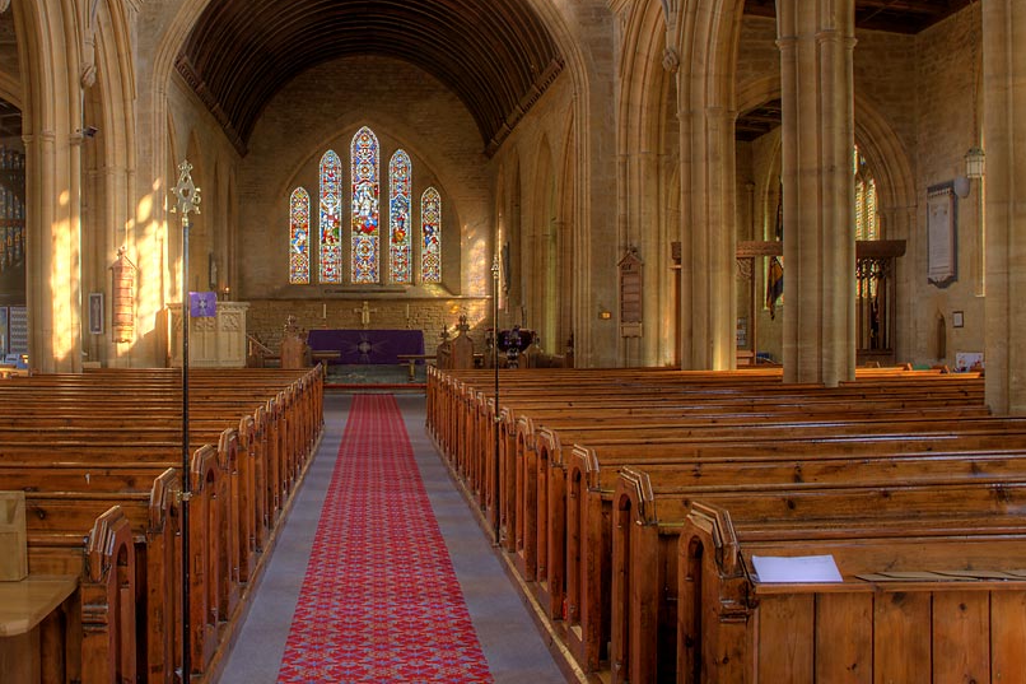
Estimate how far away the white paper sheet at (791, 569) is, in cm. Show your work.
Opposite edges: (754, 570), (838, 569)
Real size ≈ 21.9 cm
Size in the image = √((838 - 754)² + (570 - 569)²) = 84 px
Focal length ≈ 1280 px
Depth = focal length × real size / size in the image = 1280 × 21.9 / 84 = 333.7 cm
